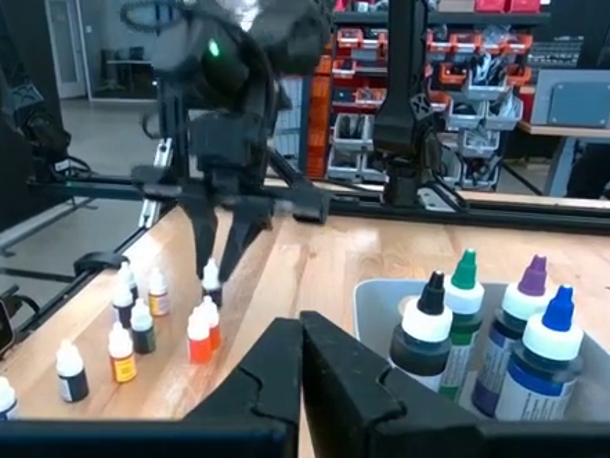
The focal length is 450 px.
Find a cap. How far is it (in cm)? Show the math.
Position in the image: (429, 303)
Edges: (430, 277), (430, 314)
Span in pixels = 314 - 277 = 37 px
Physical span ~ 2.2 cm
Depth = focal length * physical span / span in pixels = 450 * 2.2 / 37 = 26.8 cm
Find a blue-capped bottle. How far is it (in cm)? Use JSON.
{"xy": [544, 372], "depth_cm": 24.7}
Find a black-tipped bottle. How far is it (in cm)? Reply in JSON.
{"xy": [421, 339], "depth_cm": 26.5}
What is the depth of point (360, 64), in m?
2.209
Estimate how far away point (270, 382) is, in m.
0.069
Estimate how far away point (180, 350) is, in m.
0.384
